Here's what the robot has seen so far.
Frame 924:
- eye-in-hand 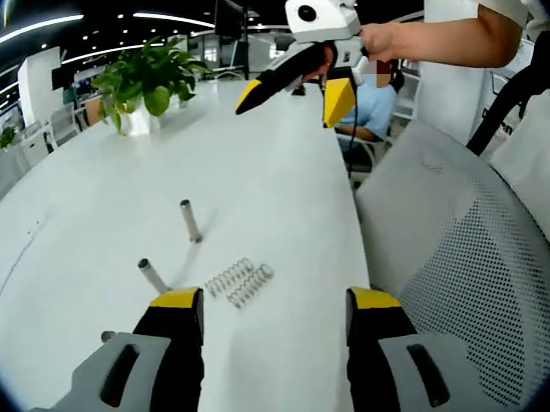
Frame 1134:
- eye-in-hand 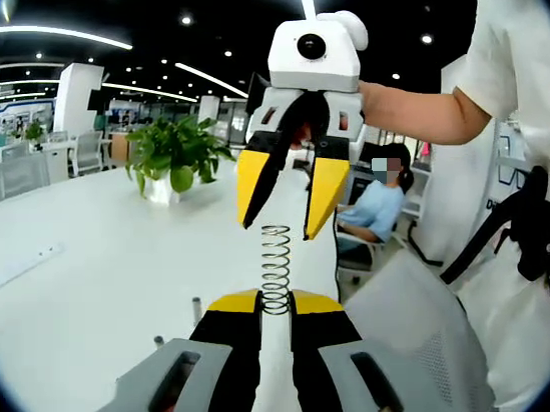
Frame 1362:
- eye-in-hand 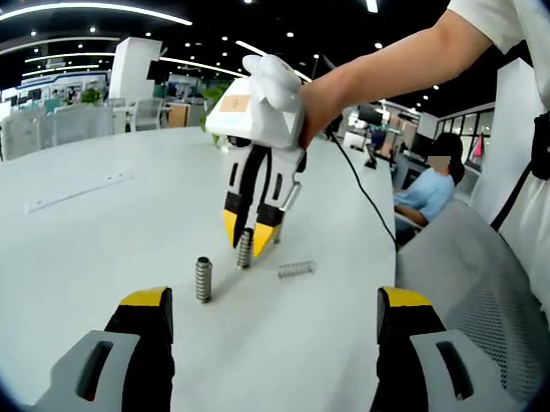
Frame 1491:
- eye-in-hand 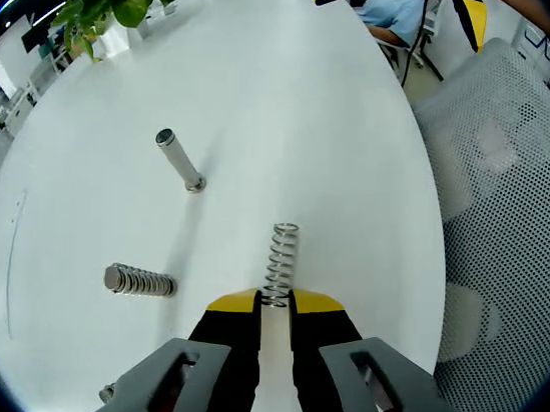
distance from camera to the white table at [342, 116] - 0.182 m
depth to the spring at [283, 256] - 0.132 m
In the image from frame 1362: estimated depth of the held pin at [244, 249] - 0.250 m
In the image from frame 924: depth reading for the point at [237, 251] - 0.236 m
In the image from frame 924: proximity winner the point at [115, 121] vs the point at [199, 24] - The point at [115, 121]
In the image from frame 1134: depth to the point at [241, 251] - 0.485 m
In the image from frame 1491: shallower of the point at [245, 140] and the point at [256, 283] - The point at [256, 283]
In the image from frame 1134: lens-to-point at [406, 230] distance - 2.790 m
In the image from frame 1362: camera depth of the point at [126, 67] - 3.576 m
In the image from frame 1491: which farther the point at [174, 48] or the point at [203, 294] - The point at [174, 48]
